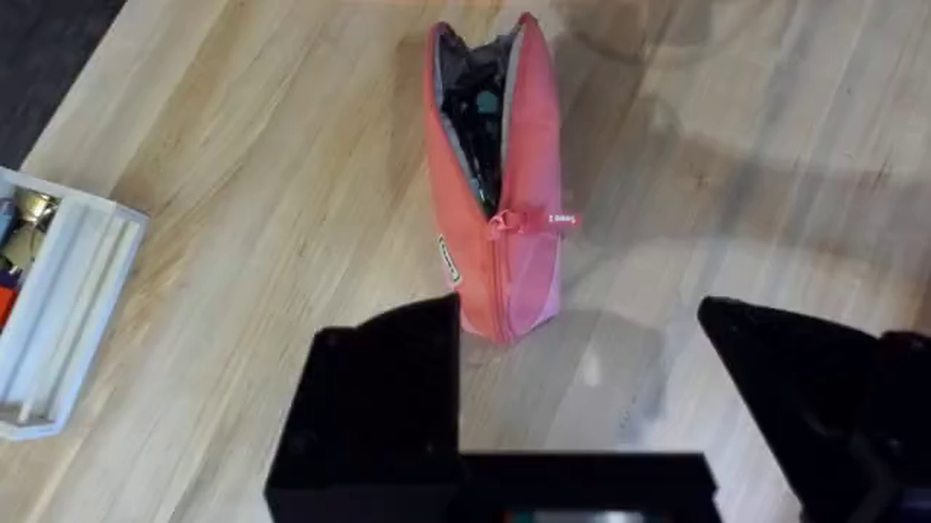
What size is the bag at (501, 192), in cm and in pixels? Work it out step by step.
True span ≈ 22.3 cm
Endpoints: (480, 47), (522, 334)
Span in pixels = √((522 - 480)² + (334 - 47)²) = 290 px
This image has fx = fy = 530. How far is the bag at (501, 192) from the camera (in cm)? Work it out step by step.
Depth = focal length × true span / span in pixels = 530 × 22.3 / 290 = 40.8 cm
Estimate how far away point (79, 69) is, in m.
1.448
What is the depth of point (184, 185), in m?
0.447
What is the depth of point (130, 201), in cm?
44.7
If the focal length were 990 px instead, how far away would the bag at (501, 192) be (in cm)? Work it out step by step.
Depth = focal length × true span / span in pixels = 990 × 22.3 / 290 = 76.1 cm
